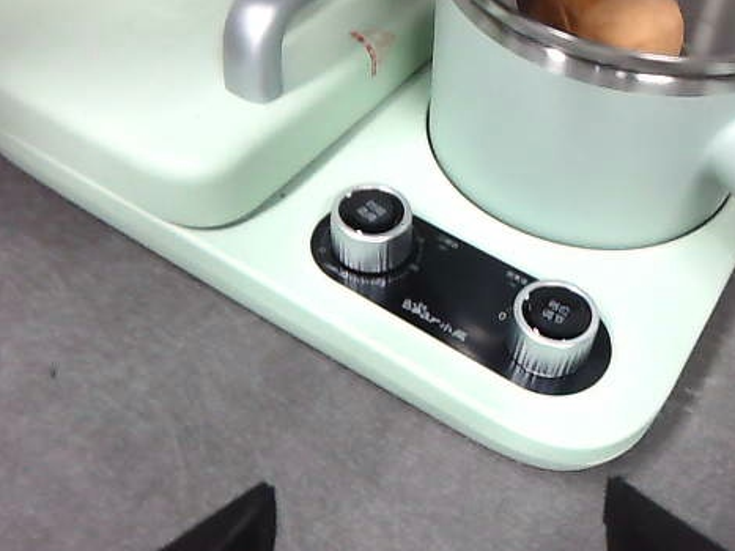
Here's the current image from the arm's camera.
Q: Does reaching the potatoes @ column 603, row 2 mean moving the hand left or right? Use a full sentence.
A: Aligning the TCP with the potatoes @ column 603, row 2 requires a shift to the right.
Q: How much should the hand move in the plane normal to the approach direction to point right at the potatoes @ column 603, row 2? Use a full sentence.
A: The sideways and vertical offset from the gripper's axis to the potatoes @ column 603, row 2 is 2.6 inches to the right and 3.7 inches up.
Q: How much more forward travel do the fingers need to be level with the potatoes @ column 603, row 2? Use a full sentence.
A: The potatoes @ column 603, row 2 lies ahead of the gripper tips, along the gripper axis, by 8.3 inches.
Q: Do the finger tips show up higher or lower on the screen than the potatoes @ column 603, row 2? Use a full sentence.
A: In the image, the finger tips appear lower than the potatoes @ column 603, row 2.
